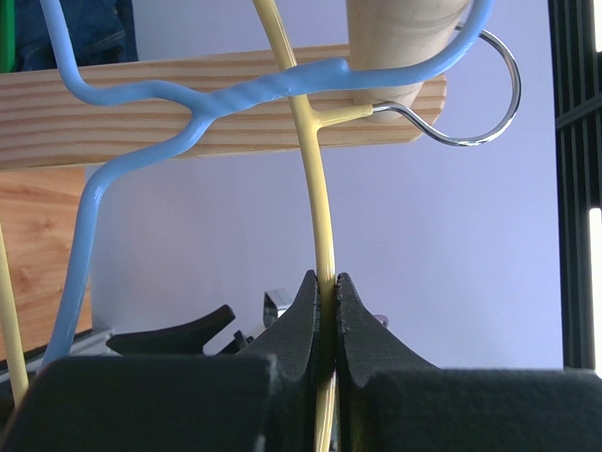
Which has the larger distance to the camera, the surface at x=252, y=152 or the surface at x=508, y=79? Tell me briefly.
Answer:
The surface at x=508, y=79, by depth.
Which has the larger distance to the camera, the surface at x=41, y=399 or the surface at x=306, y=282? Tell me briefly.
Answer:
The surface at x=306, y=282, by depth.
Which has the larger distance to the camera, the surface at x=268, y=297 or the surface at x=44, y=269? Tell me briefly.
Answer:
The surface at x=44, y=269, by depth.
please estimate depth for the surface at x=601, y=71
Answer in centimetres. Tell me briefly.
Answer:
Looks like 224.4 cm.
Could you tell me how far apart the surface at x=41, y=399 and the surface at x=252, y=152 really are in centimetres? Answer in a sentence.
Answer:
It's about 16.8 cm.
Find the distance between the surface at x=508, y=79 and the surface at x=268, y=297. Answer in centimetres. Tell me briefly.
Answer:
Just about 65.1 cm.
